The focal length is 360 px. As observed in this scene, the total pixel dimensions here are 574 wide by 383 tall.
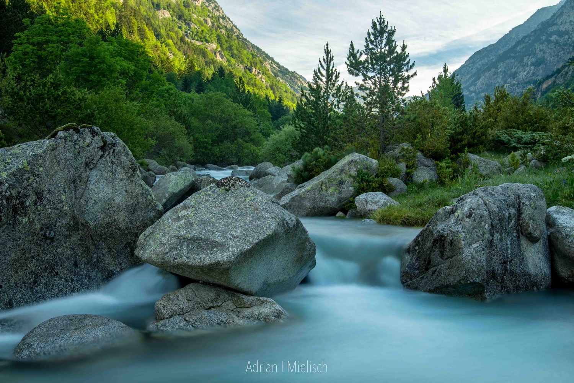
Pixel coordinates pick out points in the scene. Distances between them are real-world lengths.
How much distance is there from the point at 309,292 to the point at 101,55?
3525cm

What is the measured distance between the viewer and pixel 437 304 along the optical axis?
635 cm

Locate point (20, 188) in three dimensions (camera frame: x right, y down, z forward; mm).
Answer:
(-4031, -43, 5492)

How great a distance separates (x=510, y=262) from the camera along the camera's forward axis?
21.5 ft

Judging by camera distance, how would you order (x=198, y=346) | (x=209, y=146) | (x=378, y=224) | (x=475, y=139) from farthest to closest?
(x=209, y=146) → (x=475, y=139) → (x=378, y=224) → (x=198, y=346)

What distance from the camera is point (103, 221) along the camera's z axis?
658cm

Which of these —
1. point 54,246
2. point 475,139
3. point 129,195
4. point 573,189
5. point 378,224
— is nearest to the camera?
point 54,246

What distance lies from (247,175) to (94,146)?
2977cm

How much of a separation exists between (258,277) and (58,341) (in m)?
2.67

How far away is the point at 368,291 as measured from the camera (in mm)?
7293

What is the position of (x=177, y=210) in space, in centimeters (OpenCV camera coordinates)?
(-174, 30, 579)

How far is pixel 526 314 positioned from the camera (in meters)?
5.95

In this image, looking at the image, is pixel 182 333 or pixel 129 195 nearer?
pixel 182 333

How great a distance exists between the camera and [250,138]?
180ft

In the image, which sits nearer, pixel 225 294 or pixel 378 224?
pixel 225 294

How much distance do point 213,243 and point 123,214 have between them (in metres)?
2.54

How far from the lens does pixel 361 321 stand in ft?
19.4

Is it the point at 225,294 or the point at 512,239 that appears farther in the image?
the point at 512,239

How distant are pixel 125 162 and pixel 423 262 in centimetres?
605

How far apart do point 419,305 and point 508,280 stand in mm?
1689

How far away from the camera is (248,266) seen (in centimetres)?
538

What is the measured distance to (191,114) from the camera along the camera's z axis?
192ft

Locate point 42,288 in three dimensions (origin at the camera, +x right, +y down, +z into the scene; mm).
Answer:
(-3799, 1506, 5645)
